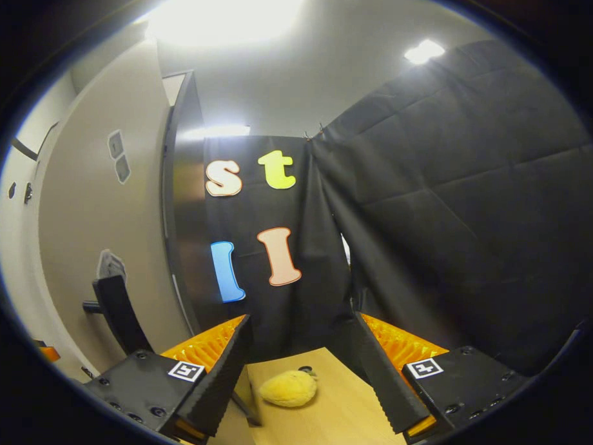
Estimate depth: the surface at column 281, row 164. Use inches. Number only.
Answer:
46.9
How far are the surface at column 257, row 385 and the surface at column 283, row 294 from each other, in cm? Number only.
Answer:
51.2
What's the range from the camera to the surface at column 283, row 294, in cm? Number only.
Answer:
94.2
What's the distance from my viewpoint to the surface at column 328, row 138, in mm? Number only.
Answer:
1106
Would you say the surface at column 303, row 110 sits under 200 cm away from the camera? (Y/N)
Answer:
Y
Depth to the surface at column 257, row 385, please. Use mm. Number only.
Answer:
535
